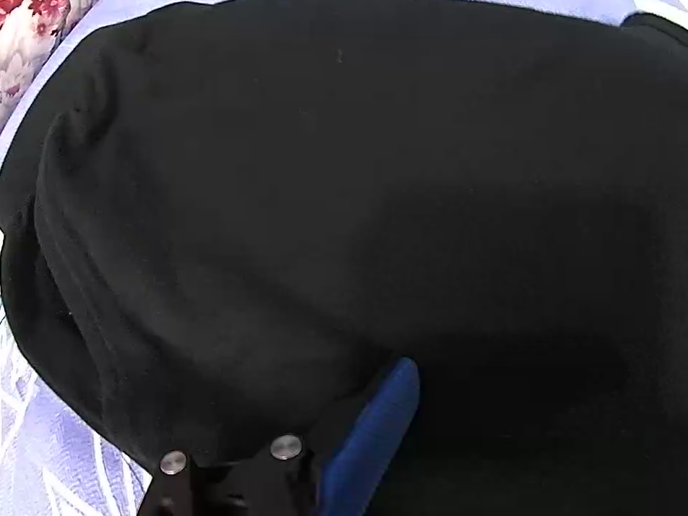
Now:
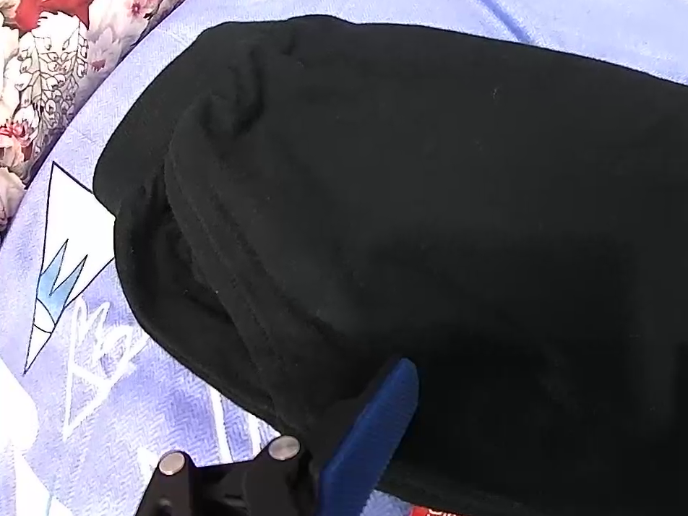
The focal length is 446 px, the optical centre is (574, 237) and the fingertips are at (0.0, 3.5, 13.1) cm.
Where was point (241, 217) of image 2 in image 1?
[85, 233]
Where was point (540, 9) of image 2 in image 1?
out of view
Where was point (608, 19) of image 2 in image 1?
out of view
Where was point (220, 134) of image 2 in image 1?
[75, 148]
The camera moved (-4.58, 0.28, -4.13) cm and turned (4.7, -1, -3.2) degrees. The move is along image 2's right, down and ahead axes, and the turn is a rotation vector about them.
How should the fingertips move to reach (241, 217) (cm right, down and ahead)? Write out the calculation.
Same point in image 1: (85, 233)
Lens distortion: too large to triangulate
Depth by eye ≈ 12.2 cm
Right of the camera ≈ -11.5 cm
Down from the camera ≈ -0.7 cm
From the fingertips = (right, down, depth) - fingertips = (-11.5, -0.7, 12.2) - (0.0, 3.5, 13.1) = (-11.5, -4.2, -0.9) cm
Between the fingers? no
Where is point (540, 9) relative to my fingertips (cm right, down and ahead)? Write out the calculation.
Same point in image 1: out of view, so can't triangulate
Depth by eye ≈ 26.0 cm
Right of the camera ≈ -2.2 cm
Down from the camera ≈ -14.7 cm
From the fingertips = (right, down, depth) - fingertips = (-2.2, -14.7, 26.0) - (0.0, 3.5, 13.1) = (-2.2, -18.2, 12.9) cm
Between the fingers? no
